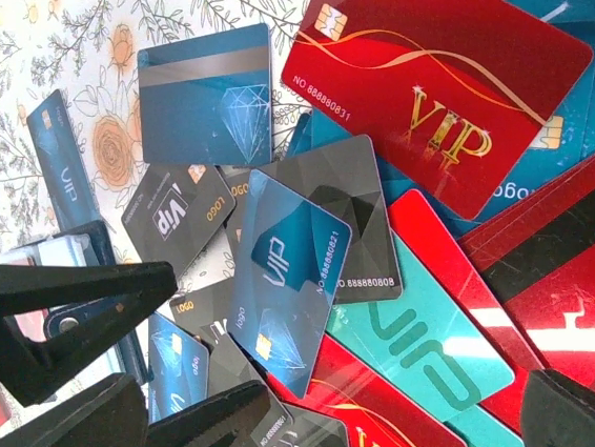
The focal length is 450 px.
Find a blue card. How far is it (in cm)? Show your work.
Position in the image: (204, 74)
Opposite edges: (203, 37), (207, 163)
Apparent size = sqrt((207 - 203)**2 + (163 - 37)**2) = 126 px
True size ~ 5.3 cm
Distance from the camera = focal length * true size / apparent size = 450 * 5.3 / 126 = 18.9 cm
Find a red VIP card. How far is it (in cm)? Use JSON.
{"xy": [417, 53], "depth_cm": 13.3}
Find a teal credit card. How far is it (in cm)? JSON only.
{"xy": [411, 336], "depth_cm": 15.2}
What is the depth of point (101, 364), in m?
0.291
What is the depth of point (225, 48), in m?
0.183
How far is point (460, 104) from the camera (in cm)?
12.8
